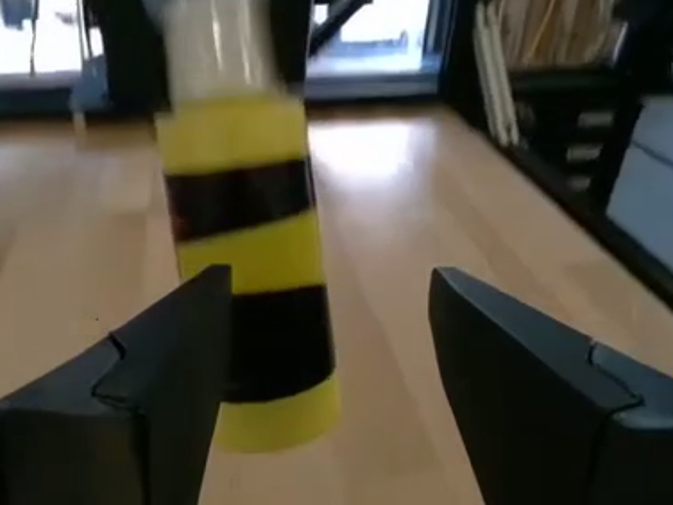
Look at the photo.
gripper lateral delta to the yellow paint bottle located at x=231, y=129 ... 1.9 cm left.
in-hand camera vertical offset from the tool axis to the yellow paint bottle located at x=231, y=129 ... 2.7 cm up.
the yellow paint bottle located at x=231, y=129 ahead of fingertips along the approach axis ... 1.7 cm.
